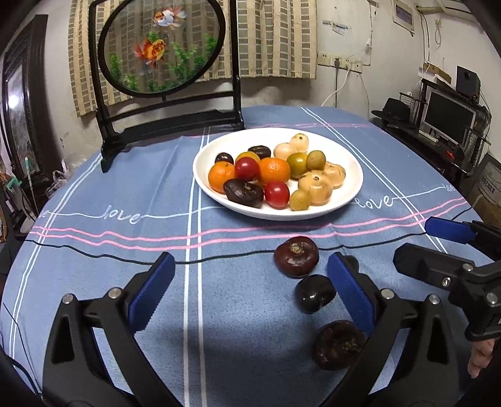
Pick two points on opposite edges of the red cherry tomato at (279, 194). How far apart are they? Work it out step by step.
Real span ≈ 2.9 cm
Edge pixels: (264, 194), (289, 194)
Span in the image = 289 - 264 = 25 px
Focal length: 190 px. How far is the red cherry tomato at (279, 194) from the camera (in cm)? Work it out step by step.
Distance from the camera = focal length × real span / span in the image = 190 × 2.9 / 25 = 22.0 cm
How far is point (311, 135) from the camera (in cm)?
35.4
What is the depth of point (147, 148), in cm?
40.6
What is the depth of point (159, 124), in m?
0.404
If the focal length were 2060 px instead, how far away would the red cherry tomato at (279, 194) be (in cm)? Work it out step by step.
Distance from the camera = focal length × real span / span in the image = 2060 × 2.9 / 25 = 239.0 cm
